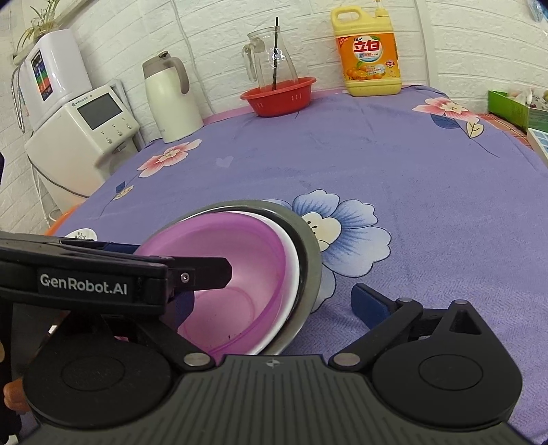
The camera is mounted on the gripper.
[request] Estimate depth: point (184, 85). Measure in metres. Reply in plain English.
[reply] The camera sees point (184, 85) at a depth of 0.569 metres.
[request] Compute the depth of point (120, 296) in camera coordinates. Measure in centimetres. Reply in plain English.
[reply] The estimated depth of point (120, 296) from the camera is 7.7 centimetres.
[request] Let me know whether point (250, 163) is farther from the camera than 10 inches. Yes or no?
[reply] yes
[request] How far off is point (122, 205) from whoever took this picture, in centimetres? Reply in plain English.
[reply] Point (122, 205) has a depth from the camera of 39.1 centimetres.
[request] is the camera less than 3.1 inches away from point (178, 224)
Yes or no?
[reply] no
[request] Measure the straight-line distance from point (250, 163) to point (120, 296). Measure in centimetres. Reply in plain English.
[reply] Measured in 3D, the distance from point (250, 163) to point (120, 296) is 30.7 centimetres.
